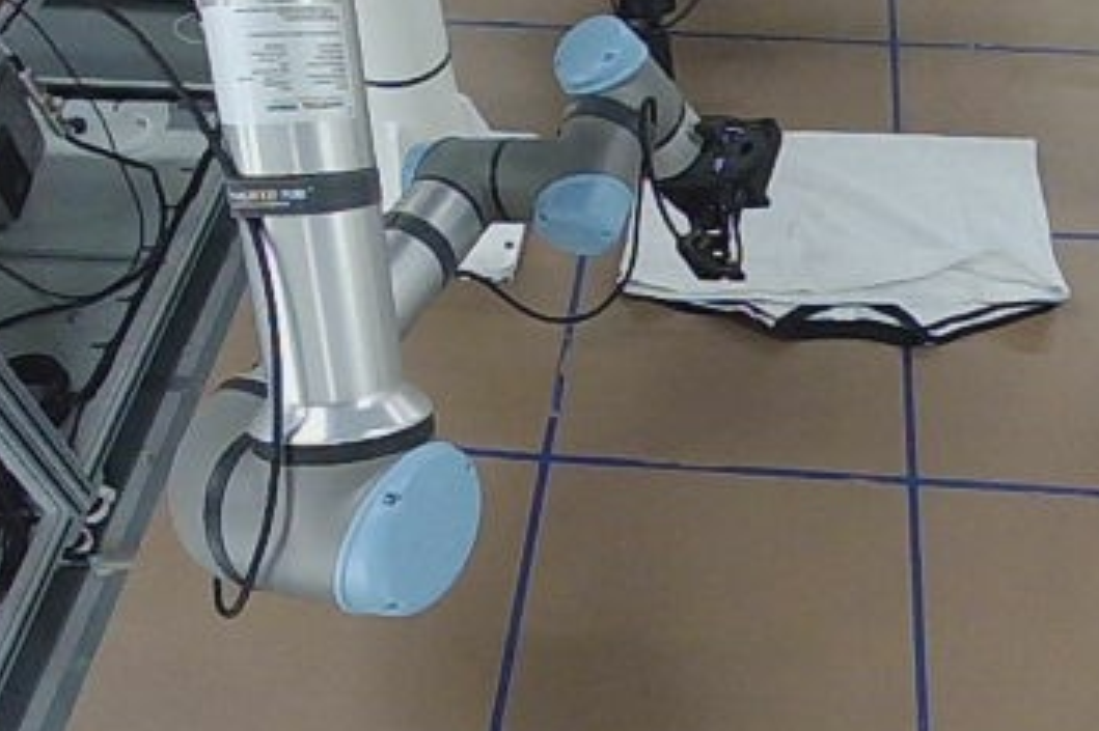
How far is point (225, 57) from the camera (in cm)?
63.9
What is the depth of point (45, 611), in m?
2.052
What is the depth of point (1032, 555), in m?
1.187
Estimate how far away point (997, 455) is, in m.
1.261
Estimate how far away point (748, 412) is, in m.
1.295
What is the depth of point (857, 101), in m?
1.621
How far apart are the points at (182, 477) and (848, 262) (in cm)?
86.9
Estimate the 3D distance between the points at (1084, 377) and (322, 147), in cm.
94.2
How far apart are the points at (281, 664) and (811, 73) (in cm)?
110.3
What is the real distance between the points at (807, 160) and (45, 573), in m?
1.513
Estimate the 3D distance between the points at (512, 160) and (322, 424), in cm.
38.9
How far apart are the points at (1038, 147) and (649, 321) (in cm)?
60.8
